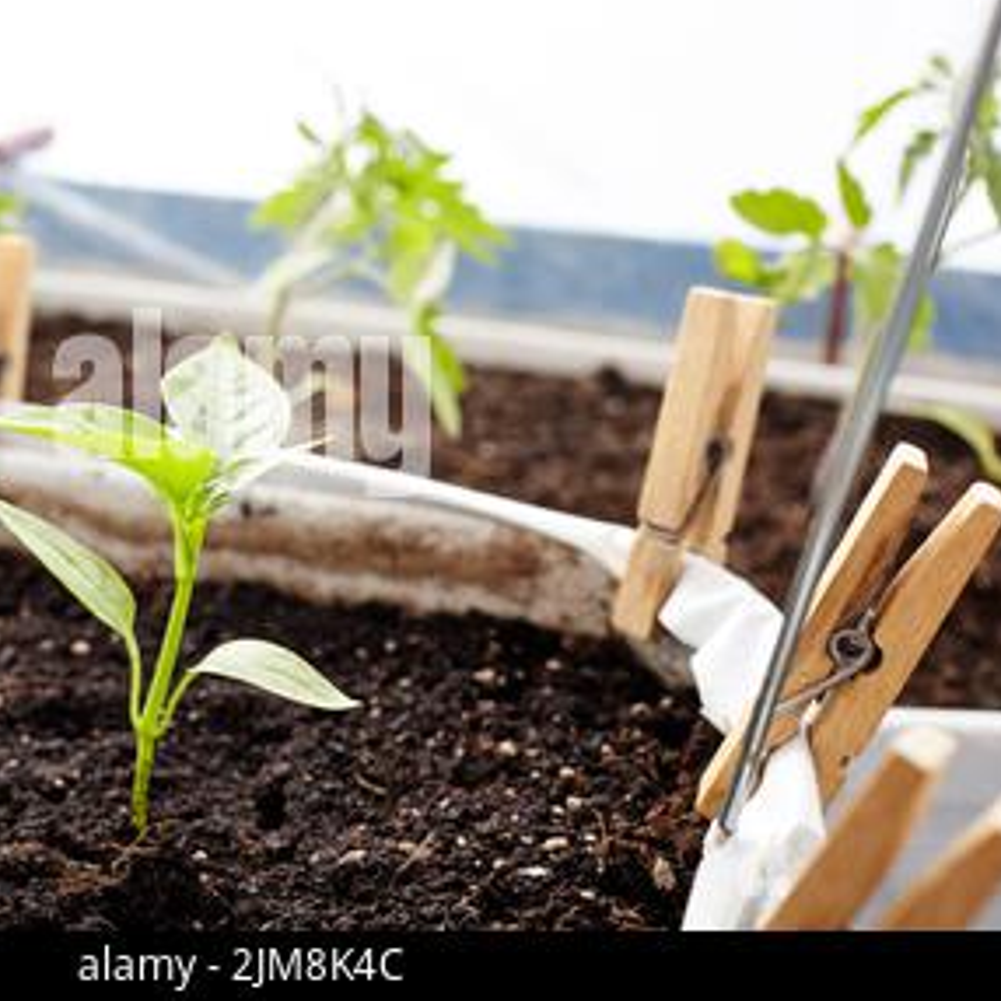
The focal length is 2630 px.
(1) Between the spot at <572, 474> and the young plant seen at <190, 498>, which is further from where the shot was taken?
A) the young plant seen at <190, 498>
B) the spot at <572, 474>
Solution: B) the spot at <572, 474>
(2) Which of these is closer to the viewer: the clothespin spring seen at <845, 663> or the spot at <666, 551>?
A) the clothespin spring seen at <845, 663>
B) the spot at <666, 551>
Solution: A) the clothespin spring seen at <845, 663>
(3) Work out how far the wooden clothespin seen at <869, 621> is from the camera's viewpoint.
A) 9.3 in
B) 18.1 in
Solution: B) 18.1 in
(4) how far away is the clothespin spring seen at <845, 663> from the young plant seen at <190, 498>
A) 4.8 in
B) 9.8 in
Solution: A) 4.8 in
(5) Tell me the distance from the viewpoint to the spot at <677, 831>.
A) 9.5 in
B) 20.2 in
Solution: B) 20.2 in
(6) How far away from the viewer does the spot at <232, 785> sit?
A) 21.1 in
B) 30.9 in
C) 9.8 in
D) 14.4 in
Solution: A) 21.1 in
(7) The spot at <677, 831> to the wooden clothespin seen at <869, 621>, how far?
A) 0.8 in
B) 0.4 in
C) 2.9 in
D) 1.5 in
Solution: C) 2.9 in
